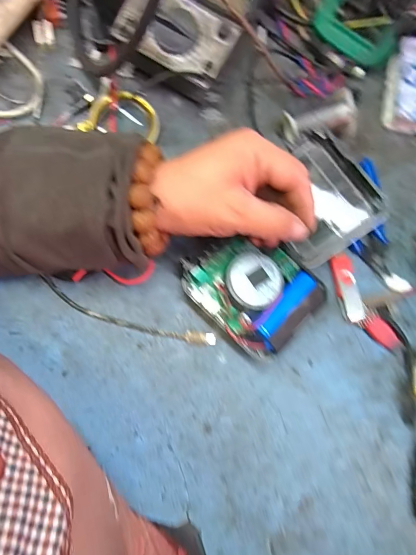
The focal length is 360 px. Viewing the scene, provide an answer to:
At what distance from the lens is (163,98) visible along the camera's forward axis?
39.4 centimetres

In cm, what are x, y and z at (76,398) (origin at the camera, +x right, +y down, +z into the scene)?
(-12.0, 11.0, 31.1)

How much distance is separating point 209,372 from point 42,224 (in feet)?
0.628

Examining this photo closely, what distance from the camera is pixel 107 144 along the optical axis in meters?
0.259

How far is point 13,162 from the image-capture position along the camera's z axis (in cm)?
25.5

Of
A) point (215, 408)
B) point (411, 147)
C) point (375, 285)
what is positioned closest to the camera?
point (215, 408)

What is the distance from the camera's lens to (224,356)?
1.096 feet

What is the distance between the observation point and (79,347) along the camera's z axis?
1.047 ft

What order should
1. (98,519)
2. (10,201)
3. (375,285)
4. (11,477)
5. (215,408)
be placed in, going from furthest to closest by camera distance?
(375,285), (215,408), (10,201), (98,519), (11,477)

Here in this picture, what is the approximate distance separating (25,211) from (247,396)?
0.796ft

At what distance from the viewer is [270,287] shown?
1.031 feet

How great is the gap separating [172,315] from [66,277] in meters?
0.107

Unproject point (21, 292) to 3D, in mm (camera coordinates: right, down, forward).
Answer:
(-179, 14, 327)

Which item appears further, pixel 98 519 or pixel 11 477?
pixel 98 519

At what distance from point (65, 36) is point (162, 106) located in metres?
0.141

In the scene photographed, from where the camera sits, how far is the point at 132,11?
35.2cm

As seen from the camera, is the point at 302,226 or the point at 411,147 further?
the point at 411,147

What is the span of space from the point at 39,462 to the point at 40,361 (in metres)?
0.135

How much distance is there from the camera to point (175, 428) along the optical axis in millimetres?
311

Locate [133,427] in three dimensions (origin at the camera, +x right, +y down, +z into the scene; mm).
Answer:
(-67, 135, 308)

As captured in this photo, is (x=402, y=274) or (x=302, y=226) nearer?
(x=302, y=226)

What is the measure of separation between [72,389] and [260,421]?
0.174 meters

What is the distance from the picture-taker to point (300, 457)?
1.053 feet
